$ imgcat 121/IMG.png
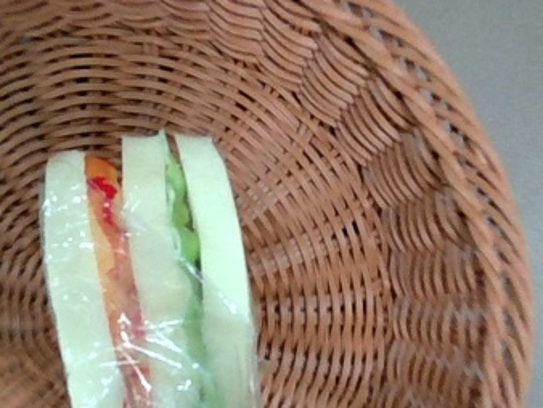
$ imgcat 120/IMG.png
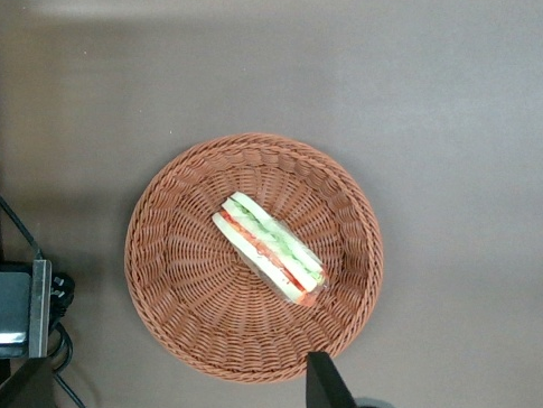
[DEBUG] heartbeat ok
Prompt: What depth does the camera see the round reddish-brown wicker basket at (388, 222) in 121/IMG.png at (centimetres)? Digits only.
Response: 23.8

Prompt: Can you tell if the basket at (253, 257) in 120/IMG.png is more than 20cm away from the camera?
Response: Yes.

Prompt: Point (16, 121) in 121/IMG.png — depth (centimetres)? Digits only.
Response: 23.9

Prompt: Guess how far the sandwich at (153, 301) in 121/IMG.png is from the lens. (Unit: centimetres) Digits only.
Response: 14.2

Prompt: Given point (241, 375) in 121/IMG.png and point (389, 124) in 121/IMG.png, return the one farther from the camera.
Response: point (389, 124) in 121/IMG.png

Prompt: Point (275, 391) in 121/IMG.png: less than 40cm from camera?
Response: Yes.

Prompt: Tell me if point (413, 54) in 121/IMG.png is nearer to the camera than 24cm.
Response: Yes.

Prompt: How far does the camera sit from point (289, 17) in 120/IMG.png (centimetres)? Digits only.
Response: 50.4

